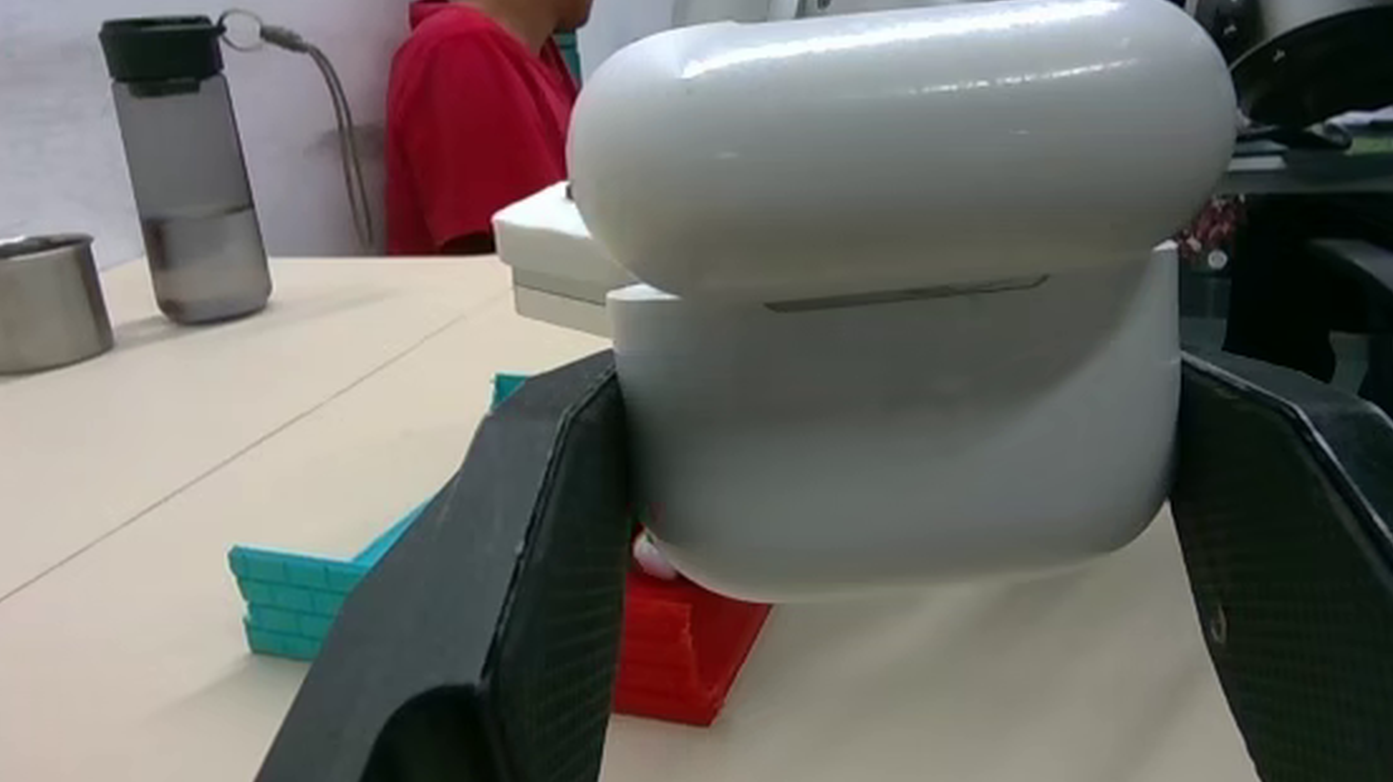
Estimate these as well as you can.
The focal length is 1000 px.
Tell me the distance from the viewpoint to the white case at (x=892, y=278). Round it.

Seen from the camera, the white case at (x=892, y=278) lies at a depth of 8 cm.

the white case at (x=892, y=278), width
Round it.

The real-world width of the white case at (x=892, y=278) is close to 5 cm.

